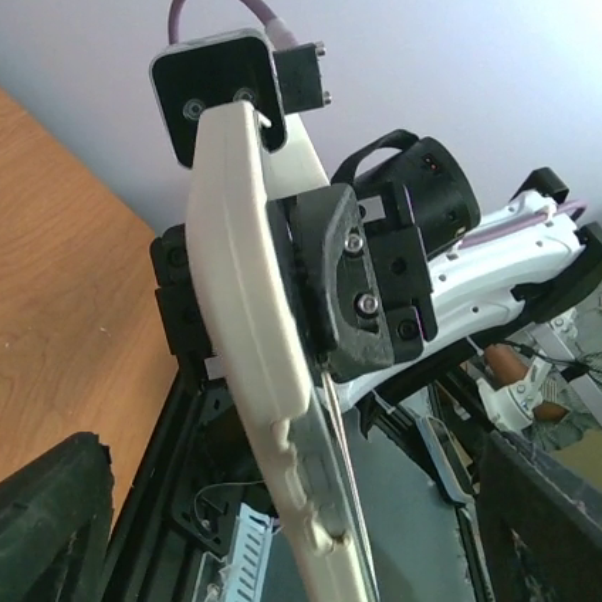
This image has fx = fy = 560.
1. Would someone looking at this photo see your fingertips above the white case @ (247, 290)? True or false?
false
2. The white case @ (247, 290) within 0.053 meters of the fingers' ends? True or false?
true
